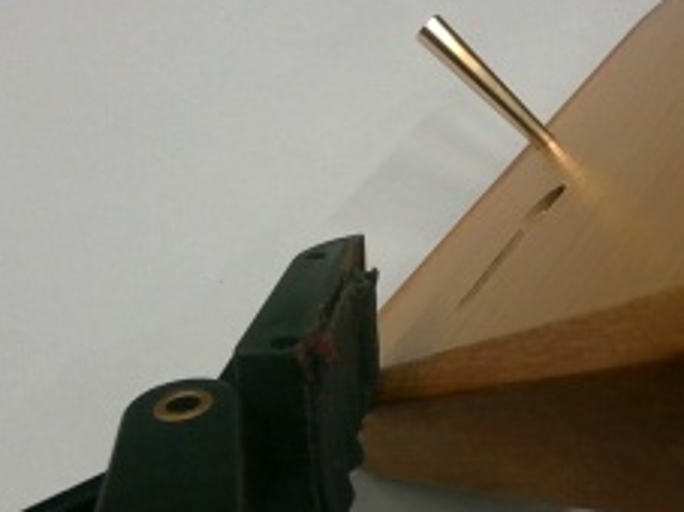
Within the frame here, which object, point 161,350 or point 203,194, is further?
point 203,194

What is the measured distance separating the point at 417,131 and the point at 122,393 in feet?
0.376

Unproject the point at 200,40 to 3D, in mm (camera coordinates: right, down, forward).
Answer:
(-54, -84, 270)

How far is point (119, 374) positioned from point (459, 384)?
114 millimetres

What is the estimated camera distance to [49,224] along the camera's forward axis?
0.715 feet

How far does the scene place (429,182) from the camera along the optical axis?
195mm

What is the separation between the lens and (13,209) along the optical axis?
0.226m

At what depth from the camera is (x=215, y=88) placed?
24.7 cm

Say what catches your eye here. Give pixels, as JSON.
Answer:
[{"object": "peg", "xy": [486, 67]}]

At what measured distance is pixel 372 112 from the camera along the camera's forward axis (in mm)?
221

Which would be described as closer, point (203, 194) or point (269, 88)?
point (203, 194)

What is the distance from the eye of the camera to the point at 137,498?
0.065 metres

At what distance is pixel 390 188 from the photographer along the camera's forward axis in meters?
0.197

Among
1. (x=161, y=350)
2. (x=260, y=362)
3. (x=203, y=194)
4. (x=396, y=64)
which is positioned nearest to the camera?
(x=260, y=362)

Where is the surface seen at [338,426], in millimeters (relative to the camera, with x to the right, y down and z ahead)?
(0, 23, 87)

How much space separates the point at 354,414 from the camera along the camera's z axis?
94 millimetres

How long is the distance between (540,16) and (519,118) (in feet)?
0.325

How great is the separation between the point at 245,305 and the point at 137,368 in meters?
0.031
